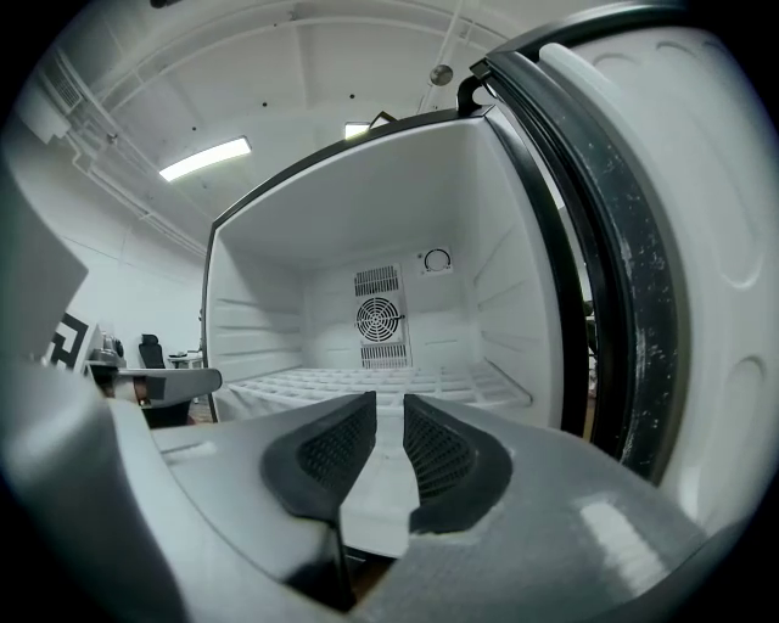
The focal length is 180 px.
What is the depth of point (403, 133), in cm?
13.1
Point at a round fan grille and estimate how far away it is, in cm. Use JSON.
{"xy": [377, 314], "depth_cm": 34.0}
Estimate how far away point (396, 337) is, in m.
0.327
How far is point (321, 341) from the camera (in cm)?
37.1
